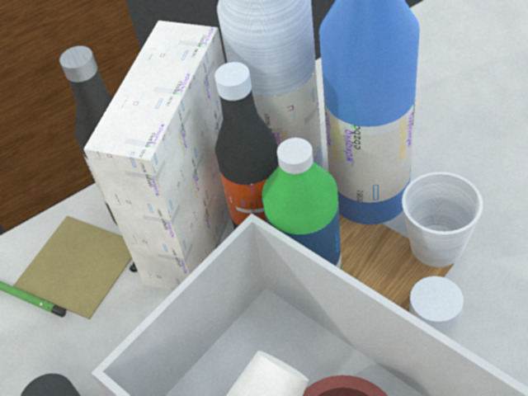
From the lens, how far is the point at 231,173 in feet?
2.370

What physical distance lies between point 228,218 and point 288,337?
16.5cm

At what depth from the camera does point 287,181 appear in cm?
66.5

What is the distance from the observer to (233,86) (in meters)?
0.648

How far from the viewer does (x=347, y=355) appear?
0.731m

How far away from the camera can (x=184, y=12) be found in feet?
8.551

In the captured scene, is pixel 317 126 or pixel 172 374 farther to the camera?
pixel 317 126

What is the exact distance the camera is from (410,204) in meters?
0.769

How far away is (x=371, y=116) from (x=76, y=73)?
27.2cm

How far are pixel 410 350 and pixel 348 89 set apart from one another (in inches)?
9.20

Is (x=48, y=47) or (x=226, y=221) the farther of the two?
(x=48, y=47)

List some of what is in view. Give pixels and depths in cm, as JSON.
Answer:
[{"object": "bottle", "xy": [304, 201], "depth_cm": 66.9}, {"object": "box", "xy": [166, 154], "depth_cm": 65.2}]

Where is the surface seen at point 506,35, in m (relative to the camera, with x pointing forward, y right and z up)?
(0.987, 0.315, 0.212)

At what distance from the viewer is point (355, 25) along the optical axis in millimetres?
634

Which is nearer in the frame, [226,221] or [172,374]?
[172,374]

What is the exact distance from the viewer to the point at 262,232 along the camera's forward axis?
0.696 m

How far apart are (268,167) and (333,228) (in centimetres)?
8.5

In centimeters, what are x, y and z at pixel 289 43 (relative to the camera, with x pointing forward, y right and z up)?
(69.8, 2.3, 14.2)
